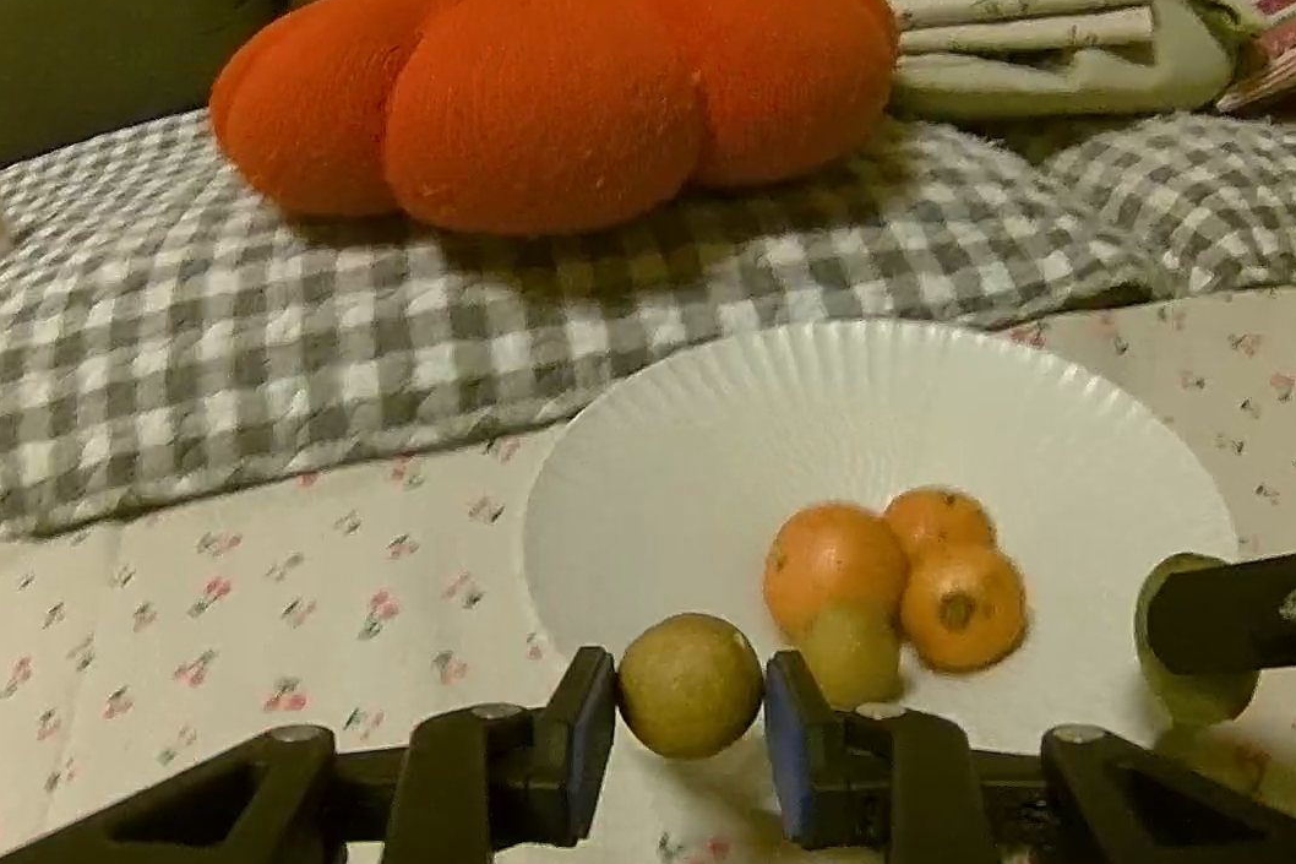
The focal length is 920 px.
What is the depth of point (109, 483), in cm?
31.8
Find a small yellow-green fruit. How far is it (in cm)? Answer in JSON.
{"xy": [855, 648], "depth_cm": 21.8}
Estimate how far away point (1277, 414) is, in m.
0.34
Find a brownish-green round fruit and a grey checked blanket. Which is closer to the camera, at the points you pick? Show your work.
Brownish-green round fruit: at (687, 683), depth: about 14.4 cm
Grey checked blanket: at (275, 319), depth: about 34.6 cm
Comparison: 14.4 < 34.6
Answer: brownish-green round fruit
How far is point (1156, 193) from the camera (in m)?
0.46
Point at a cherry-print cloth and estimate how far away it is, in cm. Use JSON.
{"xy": [91, 648], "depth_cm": 27.3}
